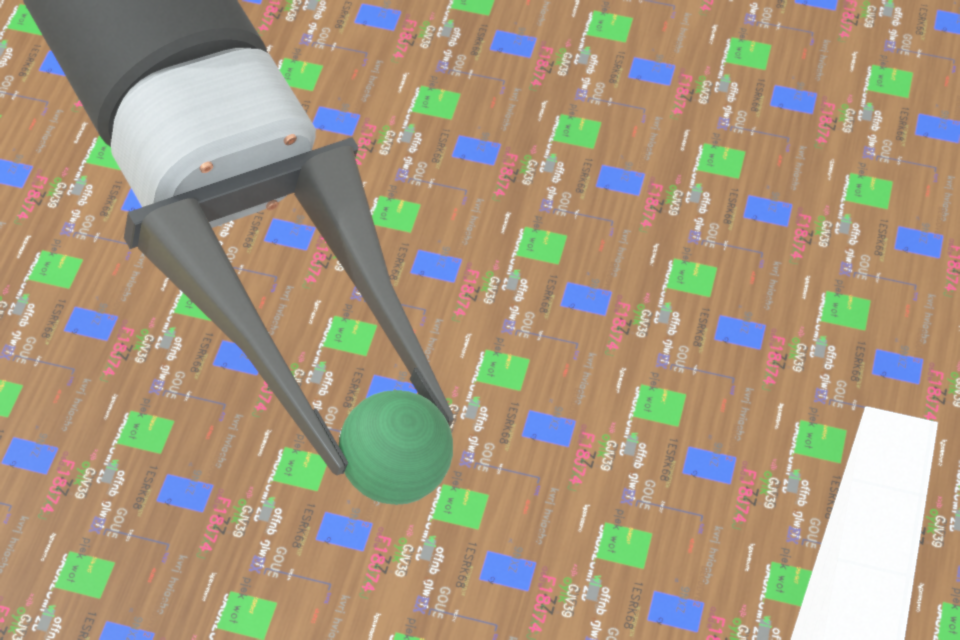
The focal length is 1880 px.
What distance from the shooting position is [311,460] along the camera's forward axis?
1.804 meters

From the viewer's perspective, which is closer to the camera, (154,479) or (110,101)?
(110,101)

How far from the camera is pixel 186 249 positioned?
659 mm

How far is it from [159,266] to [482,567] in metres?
1.102

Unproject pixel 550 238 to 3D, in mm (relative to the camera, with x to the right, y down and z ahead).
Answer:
(73, -85, 1951)

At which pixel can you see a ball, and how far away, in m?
(396, 447), 0.632 m

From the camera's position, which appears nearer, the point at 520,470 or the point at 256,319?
the point at 256,319

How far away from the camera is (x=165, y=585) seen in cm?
173.0

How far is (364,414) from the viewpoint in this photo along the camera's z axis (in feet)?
2.100

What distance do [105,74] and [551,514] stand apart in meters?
1.140

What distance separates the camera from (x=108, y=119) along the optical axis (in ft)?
2.267

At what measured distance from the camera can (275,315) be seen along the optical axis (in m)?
1.898

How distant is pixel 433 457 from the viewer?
63.8 centimetres

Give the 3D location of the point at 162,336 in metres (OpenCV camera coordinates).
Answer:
(-0.318, 0.017, 1.884)

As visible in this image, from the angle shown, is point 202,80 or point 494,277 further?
point 494,277

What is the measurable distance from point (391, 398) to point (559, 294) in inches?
50.20

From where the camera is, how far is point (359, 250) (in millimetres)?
681

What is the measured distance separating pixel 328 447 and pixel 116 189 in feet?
4.595
